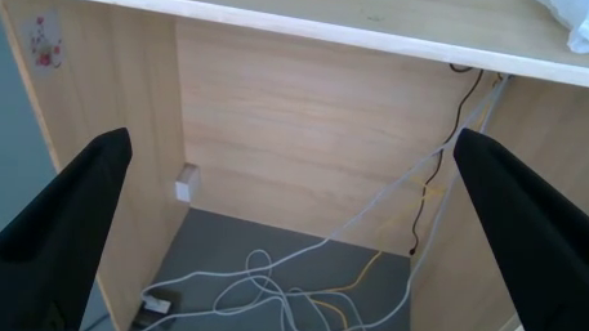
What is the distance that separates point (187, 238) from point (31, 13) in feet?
3.026

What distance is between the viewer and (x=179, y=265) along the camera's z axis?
4.217ft

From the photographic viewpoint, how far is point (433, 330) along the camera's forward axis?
3.435 feet

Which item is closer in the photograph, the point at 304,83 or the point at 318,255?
the point at 304,83

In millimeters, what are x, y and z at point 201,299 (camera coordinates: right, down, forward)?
(-268, 389, 1219)

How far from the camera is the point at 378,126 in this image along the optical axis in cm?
106.2

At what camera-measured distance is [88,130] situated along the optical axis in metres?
0.733

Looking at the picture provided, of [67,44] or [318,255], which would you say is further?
[318,255]

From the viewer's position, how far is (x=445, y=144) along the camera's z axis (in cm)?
104.0

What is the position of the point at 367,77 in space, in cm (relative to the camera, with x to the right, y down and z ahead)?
(16.7, -19.8, 97.8)

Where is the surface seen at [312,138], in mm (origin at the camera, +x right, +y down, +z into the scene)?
(47, -69, 1122)

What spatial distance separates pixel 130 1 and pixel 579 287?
46.1cm

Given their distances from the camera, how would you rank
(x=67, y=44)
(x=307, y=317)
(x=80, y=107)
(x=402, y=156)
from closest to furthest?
1. (x=67, y=44)
2. (x=80, y=107)
3. (x=402, y=156)
4. (x=307, y=317)

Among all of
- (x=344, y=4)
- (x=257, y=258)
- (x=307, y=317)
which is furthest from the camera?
(x=257, y=258)

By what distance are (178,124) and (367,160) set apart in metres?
0.517

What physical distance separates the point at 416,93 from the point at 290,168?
0.406 metres

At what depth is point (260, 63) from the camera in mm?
996

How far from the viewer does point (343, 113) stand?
105.6cm

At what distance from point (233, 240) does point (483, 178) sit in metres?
1.278

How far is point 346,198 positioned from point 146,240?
1.876 feet

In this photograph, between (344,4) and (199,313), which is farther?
(199,313)

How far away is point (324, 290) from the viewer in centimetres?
126.6

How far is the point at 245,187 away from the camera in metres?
1.300
